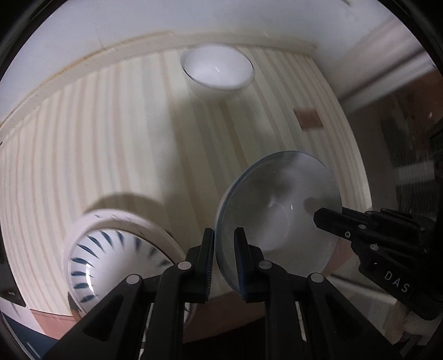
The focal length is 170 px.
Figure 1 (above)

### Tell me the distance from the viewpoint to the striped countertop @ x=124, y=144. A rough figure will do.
I'd estimate 219 mm.

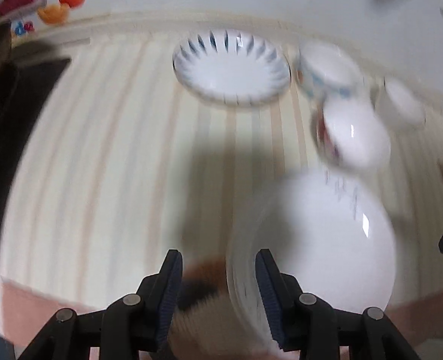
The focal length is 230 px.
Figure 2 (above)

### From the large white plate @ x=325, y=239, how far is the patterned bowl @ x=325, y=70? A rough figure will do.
254 mm

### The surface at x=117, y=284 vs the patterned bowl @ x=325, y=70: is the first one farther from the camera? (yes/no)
no

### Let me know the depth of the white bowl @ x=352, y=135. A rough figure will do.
300 mm or so.

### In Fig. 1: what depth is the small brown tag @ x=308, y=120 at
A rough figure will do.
301 mm or so.

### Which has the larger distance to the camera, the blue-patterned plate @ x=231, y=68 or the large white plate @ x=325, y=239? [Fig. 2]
The blue-patterned plate.

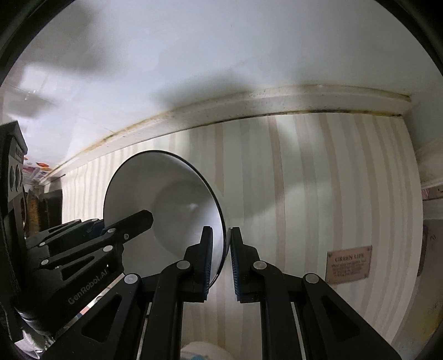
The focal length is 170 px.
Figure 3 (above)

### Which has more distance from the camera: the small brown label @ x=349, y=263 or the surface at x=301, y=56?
The small brown label @ x=349, y=263.

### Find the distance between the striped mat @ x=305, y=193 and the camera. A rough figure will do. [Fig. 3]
The striped mat @ x=305, y=193 sits about 193 mm away.

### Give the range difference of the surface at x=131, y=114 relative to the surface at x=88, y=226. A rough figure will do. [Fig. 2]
I'd say 62 mm.

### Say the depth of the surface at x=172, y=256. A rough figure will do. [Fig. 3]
About 165 mm.

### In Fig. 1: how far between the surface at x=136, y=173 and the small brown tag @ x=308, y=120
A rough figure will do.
About 337 mm.

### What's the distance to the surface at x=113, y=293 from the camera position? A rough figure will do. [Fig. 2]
It's about 209 mm away.

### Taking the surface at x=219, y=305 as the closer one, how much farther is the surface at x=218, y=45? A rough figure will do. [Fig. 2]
It's 139 mm farther away.

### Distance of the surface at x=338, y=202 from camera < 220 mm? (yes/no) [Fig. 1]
yes

